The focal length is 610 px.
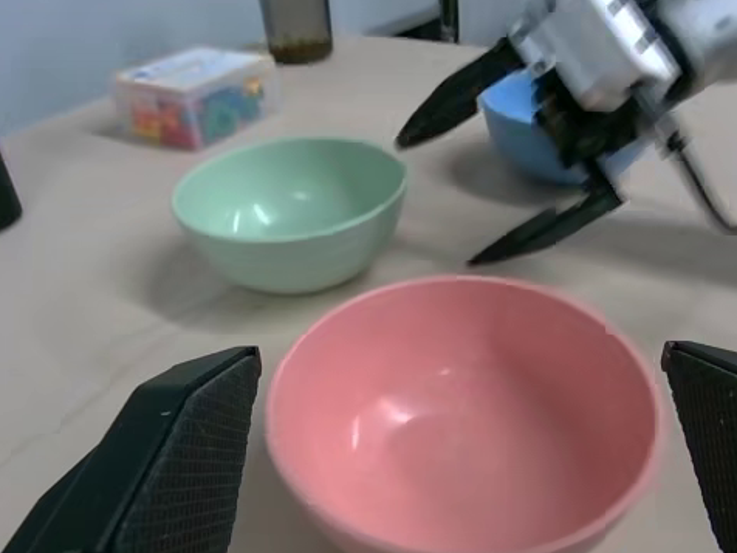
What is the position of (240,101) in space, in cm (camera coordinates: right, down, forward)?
(-11.7, -16.2, 58.3)

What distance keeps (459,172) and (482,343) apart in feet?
0.729

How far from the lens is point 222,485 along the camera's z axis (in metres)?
0.084

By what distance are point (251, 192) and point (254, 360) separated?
316 millimetres

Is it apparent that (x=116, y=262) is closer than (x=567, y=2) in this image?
No

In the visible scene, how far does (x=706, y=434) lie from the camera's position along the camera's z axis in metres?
0.086

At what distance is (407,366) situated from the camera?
0.275 meters

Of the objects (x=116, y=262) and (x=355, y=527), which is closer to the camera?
(x=355, y=527)

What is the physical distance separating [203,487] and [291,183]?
346 millimetres

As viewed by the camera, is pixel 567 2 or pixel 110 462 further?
pixel 567 2

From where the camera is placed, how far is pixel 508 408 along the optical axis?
0.855 ft

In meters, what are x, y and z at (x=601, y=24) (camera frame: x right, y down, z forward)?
(0.099, -0.107, 0.258)

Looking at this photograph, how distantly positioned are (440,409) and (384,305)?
52mm

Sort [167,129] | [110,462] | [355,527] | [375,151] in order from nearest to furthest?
[110,462] < [355,527] < [375,151] < [167,129]

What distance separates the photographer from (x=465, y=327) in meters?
0.272

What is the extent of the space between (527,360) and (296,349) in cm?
10.1

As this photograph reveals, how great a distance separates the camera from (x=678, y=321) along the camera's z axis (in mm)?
305

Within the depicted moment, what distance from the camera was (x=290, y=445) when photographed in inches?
8.60

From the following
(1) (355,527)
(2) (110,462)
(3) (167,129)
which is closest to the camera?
(2) (110,462)

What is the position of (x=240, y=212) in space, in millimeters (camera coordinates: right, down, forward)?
(-81, -40, 401)

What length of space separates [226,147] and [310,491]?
0.434 m

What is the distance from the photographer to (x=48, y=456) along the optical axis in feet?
0.905

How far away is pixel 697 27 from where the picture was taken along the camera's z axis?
0.272 meters
